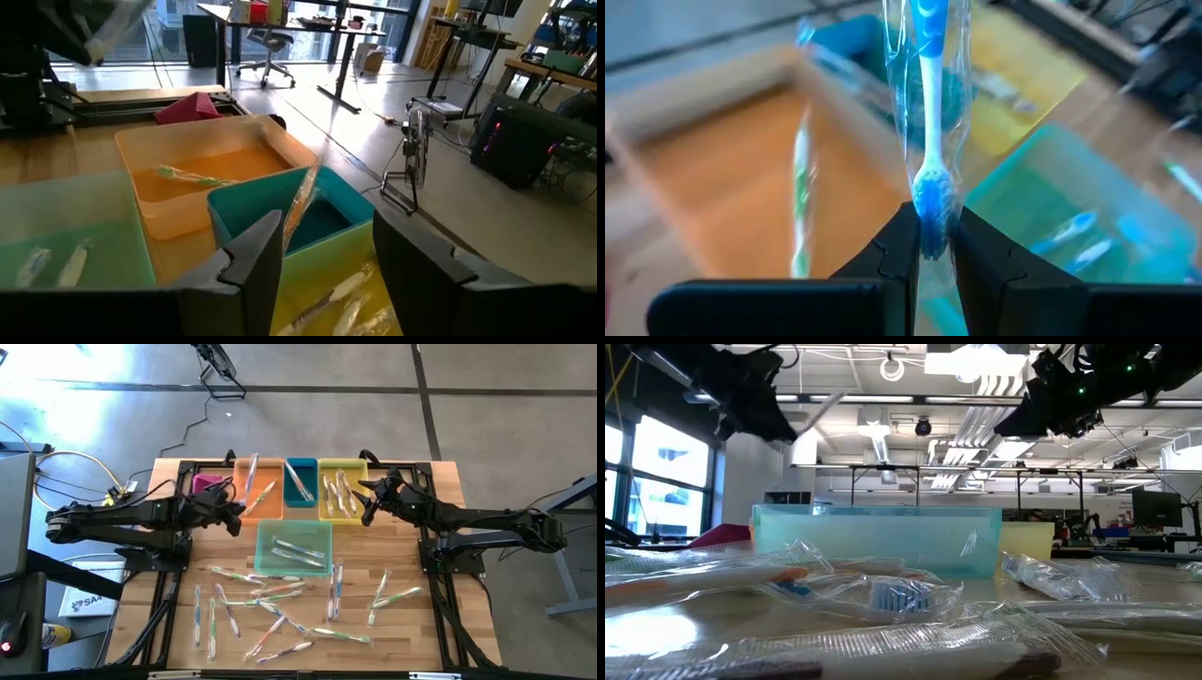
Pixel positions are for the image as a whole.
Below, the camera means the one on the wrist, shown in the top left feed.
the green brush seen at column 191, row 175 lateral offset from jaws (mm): left 185
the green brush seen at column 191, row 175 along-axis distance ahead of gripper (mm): 335
